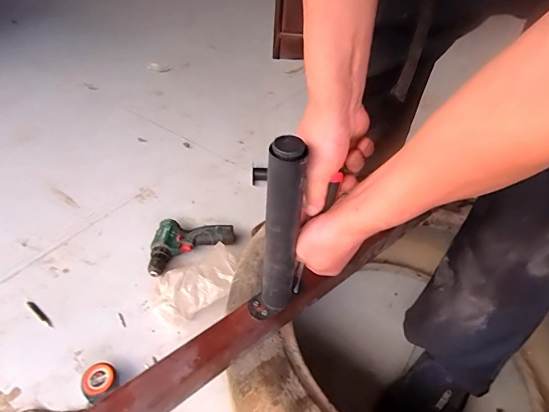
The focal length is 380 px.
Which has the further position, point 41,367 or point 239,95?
point 239,95

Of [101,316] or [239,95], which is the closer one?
[101,316]

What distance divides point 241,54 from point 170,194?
1.031 m

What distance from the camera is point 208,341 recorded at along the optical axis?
477 millimetres

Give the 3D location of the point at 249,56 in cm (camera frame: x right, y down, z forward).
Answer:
(-12.0, -71.5, 180.4)

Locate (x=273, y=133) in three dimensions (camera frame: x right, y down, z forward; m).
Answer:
(-0.006, -0.262, 1.372)

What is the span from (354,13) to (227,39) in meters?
1.914

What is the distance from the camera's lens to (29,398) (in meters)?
0.669

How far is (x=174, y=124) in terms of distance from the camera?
1332 mm

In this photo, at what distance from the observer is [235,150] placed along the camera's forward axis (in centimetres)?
125.6

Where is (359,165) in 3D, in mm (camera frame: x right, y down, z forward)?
(91, -44, 414)

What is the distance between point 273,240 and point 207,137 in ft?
3.114

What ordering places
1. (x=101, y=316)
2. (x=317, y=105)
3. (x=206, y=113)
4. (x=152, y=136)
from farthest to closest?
(x=206, y=113), (x=152, y=136), (x=101, y=316), (x=317, y=105)

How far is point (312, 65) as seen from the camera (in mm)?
348

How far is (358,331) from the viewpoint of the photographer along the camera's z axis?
33.02 inches

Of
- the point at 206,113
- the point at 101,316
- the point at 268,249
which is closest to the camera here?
the point at 268,249

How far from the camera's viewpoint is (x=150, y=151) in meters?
1.230

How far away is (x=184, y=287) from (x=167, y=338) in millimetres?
104

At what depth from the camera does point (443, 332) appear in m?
0.593

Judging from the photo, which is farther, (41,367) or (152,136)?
(152,136)

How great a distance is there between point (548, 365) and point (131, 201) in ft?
3.277

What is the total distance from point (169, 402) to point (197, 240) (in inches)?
19.33

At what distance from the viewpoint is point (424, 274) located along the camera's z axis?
0.865 m
